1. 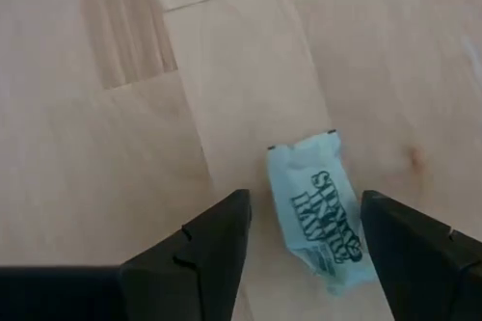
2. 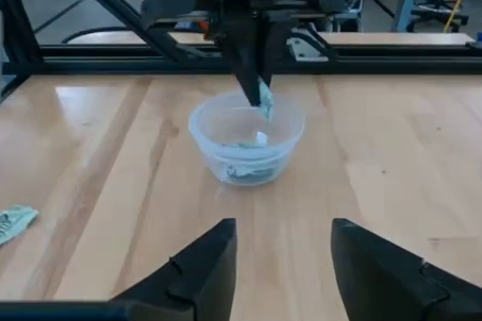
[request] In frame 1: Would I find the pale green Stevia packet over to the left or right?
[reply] Right
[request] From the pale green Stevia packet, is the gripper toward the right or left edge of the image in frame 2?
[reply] Right
